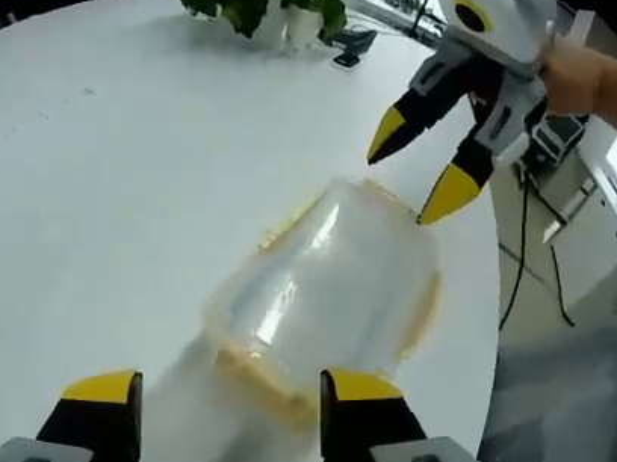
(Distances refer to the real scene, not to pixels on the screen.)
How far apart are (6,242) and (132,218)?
0.120 meters

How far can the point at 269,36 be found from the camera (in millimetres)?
576

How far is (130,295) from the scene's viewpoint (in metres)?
0.203

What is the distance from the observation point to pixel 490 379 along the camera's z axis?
0.267 m

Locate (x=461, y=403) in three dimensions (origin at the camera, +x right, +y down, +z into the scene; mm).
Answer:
(150, 156, 240)

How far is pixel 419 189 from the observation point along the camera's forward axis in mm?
420

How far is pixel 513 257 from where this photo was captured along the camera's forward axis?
1864 millimetres

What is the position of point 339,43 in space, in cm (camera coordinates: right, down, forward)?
(9.9, -47.4, 71.7)

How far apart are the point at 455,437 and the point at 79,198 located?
1.314 ft

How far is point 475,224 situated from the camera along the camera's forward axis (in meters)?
0.423

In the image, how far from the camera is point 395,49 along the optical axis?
3.268 ft

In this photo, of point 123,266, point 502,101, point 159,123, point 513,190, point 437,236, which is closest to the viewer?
point 502,101

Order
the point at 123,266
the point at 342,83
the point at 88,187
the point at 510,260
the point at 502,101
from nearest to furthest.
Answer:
the point at 502,101 → the point at 123,266 → the point at 88,187 → the point at 342,83 → the point at 510,260

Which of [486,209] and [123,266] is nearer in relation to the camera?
[123,266]

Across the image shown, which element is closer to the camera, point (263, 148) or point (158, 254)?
point (158, 254)

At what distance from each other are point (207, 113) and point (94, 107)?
0.149 metres

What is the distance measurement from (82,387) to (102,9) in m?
0.933

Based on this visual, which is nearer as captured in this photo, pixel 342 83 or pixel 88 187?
pixel 88 187

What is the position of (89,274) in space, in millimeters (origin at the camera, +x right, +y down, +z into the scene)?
(-162, 34, 199)

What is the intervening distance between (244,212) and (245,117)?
166 mm

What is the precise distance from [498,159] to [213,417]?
24.6cm

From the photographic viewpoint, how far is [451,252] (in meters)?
0.361

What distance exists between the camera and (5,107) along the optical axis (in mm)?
261
